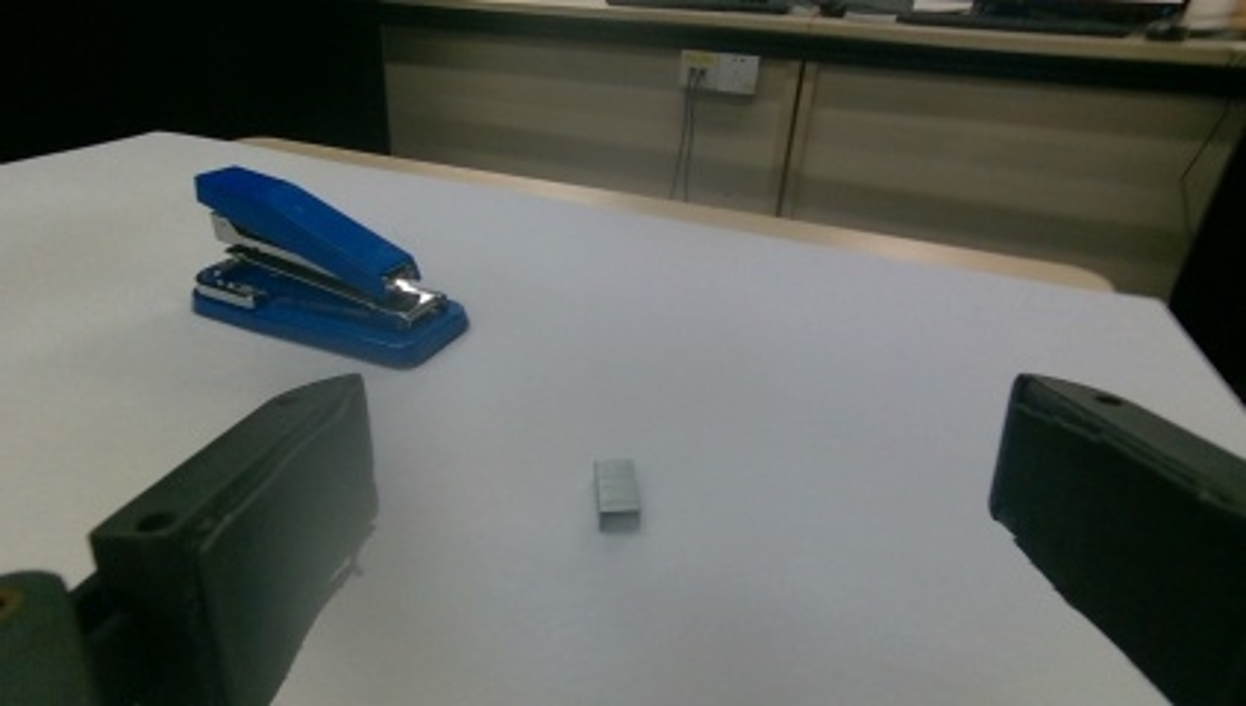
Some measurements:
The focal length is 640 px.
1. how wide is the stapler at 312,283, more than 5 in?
No.
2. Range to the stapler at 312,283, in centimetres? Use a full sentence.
The stapler at 312,283 appears at a camera distance of 28.7 cm.
